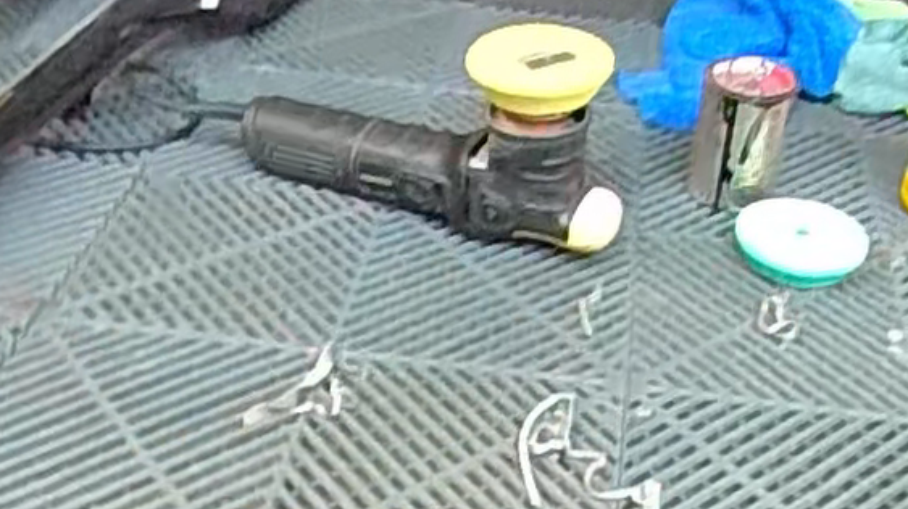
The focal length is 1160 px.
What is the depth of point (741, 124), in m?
0.907
